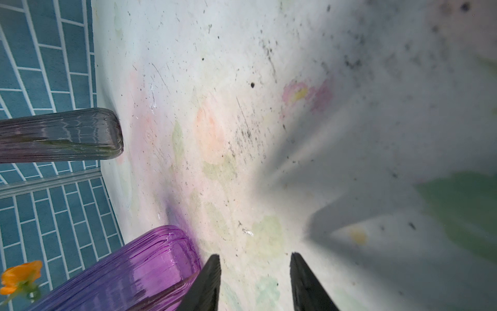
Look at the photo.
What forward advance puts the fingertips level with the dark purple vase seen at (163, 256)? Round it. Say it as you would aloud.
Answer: Eight centimetres
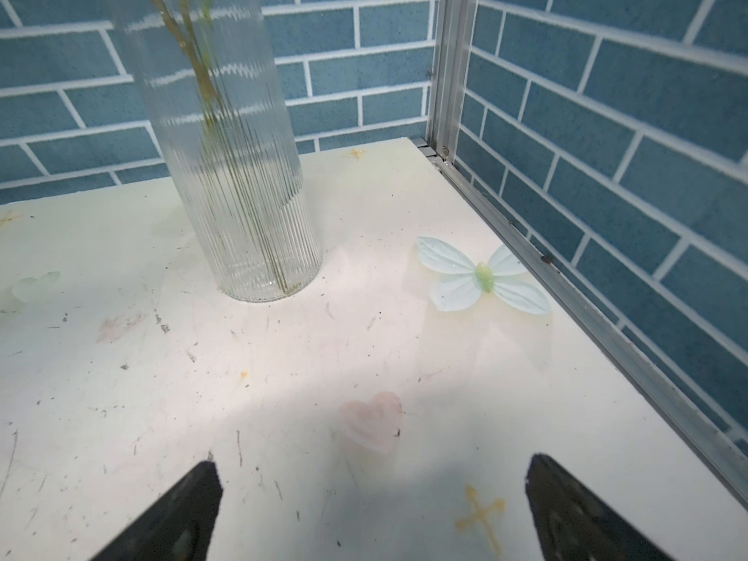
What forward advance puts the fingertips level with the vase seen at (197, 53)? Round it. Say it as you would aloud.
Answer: Eleven centimetres
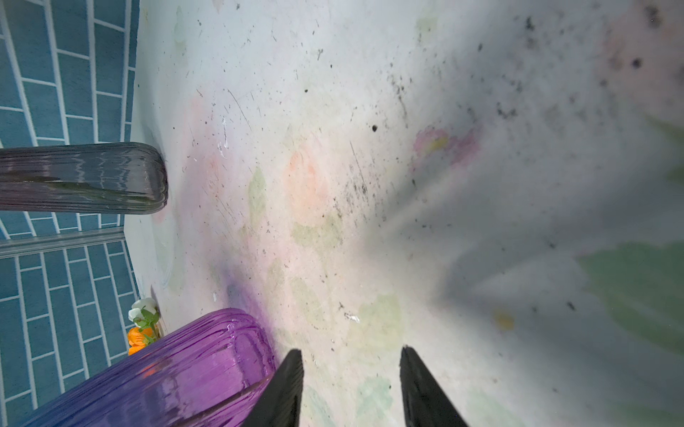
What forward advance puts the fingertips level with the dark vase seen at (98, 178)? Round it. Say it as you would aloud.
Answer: Twenty-six centimetres
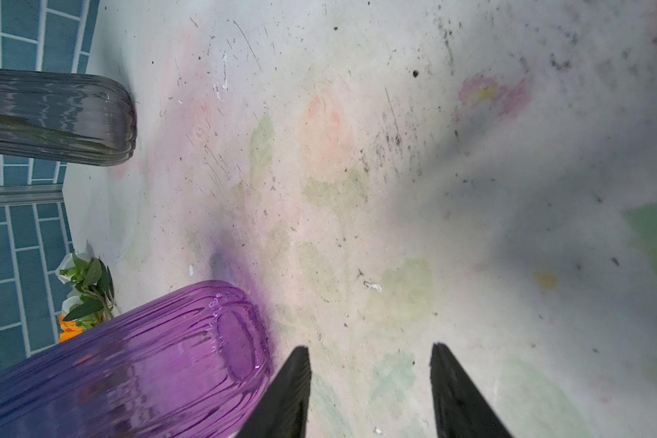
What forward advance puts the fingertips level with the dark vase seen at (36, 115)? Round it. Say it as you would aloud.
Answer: Twenty-five centimetres
